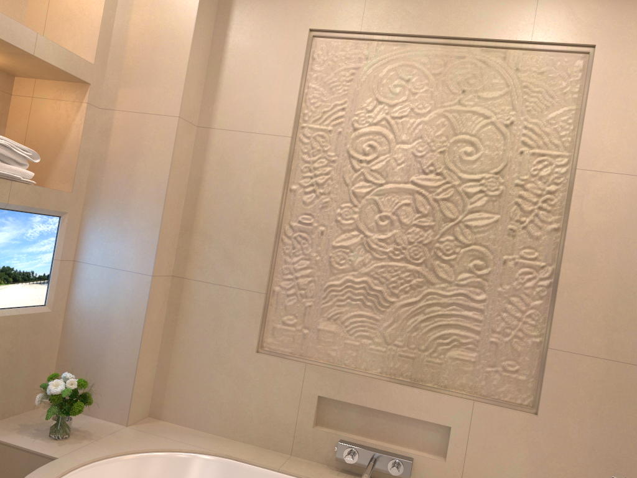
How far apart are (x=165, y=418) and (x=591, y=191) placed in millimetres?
1872

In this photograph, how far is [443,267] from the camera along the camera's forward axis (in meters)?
2.07

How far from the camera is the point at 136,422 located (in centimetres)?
223

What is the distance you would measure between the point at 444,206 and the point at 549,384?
0.73 meters

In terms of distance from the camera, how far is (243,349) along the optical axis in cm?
223

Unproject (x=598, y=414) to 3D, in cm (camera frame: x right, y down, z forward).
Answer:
(96, 60, 189)

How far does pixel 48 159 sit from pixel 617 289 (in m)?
2.21

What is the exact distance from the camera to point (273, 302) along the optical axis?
223 centimetres

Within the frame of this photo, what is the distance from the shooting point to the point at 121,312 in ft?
7.24

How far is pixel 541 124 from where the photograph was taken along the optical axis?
2.01 m

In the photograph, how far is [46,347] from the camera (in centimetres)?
220

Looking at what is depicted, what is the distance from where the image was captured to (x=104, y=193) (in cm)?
226

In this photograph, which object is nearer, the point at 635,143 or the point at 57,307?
the point at 635,143

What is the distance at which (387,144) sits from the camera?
7.07ft

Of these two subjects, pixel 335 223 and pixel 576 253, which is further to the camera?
pixel 335 223

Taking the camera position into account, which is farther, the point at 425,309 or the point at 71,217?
the point at 71,217

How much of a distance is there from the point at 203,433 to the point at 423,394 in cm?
90

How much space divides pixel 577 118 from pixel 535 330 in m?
0.78

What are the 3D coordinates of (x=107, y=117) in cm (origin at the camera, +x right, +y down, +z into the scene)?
(-87, -50, 227)

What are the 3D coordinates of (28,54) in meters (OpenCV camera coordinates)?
(-1.01, -0.64, 1.92)

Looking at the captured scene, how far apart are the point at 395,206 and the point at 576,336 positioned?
2.58 ft
